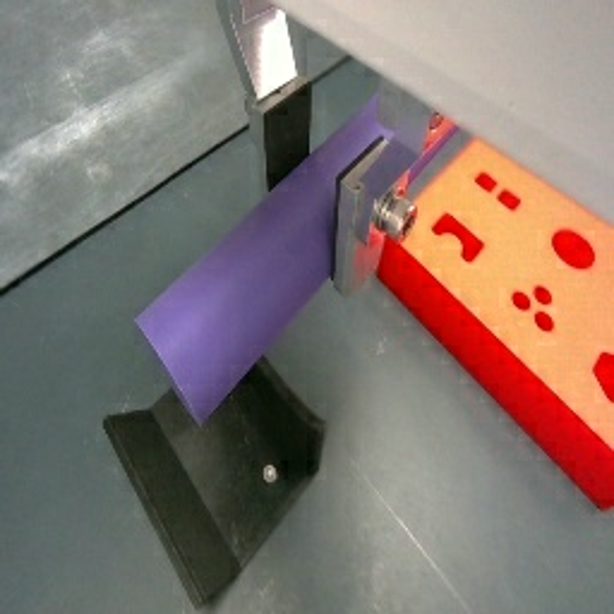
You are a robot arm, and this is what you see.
The range from the camera to point (125, 399) is 12 inches.
The distance separating the fixture near (212, 471) and point (53, 296) is roughly 8 inches.
The camera depth at the fixture near (212, 471) is 11 inches.
Of point (502, 238) and point (442, 552), the lower depth value goes to point (442, 552).
In this photo, of point (145, 581) and point (85, 269), the more distant one is point (85, 269).
The actual distance between point (85, 269) and point (334, 152) is close to 13 inches.
